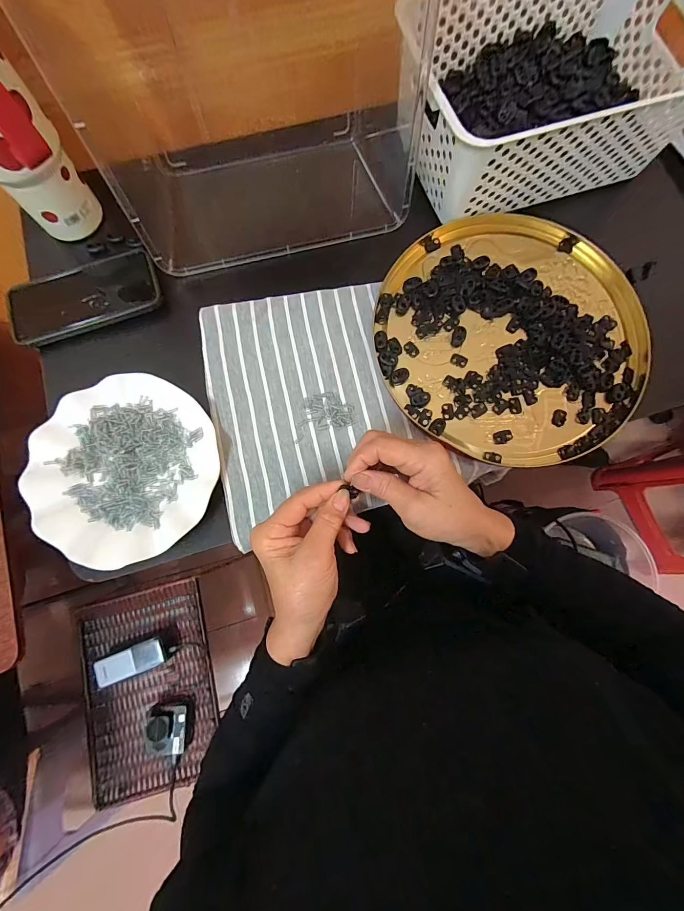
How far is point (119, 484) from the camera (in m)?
0.35
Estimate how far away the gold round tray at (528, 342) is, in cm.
40.1
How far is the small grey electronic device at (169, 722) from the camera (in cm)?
68.2
